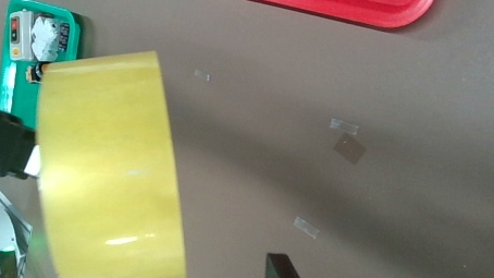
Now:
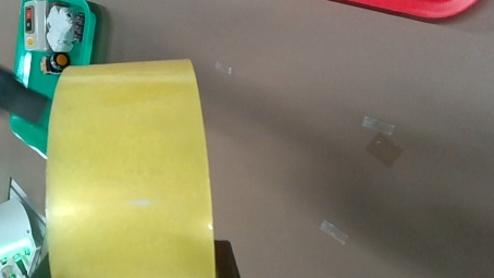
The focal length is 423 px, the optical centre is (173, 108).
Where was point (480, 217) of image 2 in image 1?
[435, 208]
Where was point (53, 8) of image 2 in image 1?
[39, 19]
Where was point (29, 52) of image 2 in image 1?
[15, 62]
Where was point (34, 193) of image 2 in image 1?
[18, 201]
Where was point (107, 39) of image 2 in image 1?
[90, 48]
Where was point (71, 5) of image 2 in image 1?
[56, 16]
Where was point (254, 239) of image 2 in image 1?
[232, 237]
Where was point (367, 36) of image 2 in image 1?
[332, 44]
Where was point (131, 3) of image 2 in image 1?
[114, 15]
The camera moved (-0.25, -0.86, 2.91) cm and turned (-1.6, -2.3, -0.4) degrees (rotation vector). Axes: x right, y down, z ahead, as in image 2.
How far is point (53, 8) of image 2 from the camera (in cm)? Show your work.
Same point in image 1: (39, 19)
Lens distortion: small
With the camera's turn undone = (39, 19) rotated by (1.6, 2.3, 0.4) degrees = (57, 7)
Parallax in x = 57 − 53 = 4 px, too small to triangulate
Depth ≈ 78.6 cm
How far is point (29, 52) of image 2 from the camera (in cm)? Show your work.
Same point in image 1: (15, 62)
Lens distortion: small
With the camera's turn undone = (15, 62) rotated by (1.6, 2.3, 0.4) degrees = (34, 50)
Parallax in x = 34 − 29 = 5 px, too small to triangulate
Depth ≈ 89.2 cm
